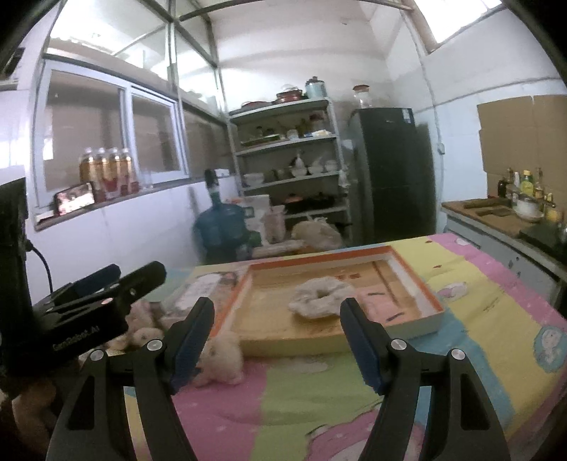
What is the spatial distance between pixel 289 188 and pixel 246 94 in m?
1.226

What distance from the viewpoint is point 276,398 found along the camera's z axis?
0.188 m

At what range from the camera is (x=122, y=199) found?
603mm

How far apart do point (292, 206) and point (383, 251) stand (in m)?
1.743

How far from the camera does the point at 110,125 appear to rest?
60.7 cm

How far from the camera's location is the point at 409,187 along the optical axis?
1713 mm

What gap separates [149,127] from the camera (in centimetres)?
89.5

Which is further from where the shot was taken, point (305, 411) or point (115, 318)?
point (305, 411)

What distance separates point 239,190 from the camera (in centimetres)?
202.4

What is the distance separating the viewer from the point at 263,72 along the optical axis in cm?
193.4

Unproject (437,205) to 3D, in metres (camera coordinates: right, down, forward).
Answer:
(1.563, -0.369, 1.726)

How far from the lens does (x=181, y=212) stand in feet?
3.300

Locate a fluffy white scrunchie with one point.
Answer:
[321,294]

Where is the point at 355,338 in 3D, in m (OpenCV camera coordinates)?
(0.034, 0.043, 0.087)

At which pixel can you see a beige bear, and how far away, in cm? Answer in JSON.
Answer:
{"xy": [222, 358], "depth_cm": 20.9}

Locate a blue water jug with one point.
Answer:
(222, 227)

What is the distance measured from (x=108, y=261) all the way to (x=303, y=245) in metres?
0.883

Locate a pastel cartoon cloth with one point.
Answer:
(496,319)

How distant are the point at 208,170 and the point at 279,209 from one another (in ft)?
2.263

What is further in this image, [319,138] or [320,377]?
[319,138]

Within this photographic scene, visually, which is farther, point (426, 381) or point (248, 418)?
point (248, 418)

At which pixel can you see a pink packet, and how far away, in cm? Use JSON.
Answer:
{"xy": [385, 307], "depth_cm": 26.1}

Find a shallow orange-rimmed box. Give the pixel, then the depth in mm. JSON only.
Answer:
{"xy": [408, 273], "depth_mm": 324}
